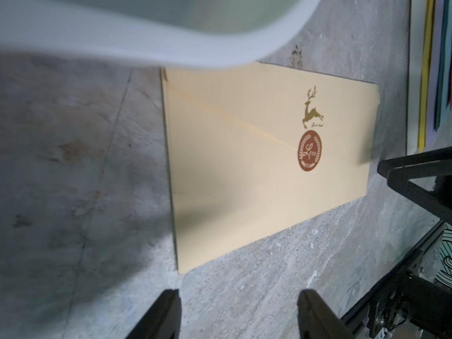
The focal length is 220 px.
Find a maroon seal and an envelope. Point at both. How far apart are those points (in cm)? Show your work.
Maroon seal: pixel (310, 145), depth ≈ 17.3 cm
Envelope: pixel (269, 130), depth ≈ 14.5 cm
Offset in the image plane ≈ 3.7 cm
Depth offset = 17.3 − 14.5 = 2.8 cm
Total distance = √(offset in the image plane² + depth offset²) = √(3.7² + 2.8²) = 4.6 cm
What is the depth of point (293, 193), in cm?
17.0
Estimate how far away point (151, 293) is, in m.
0.12
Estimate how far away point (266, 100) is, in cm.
13.9
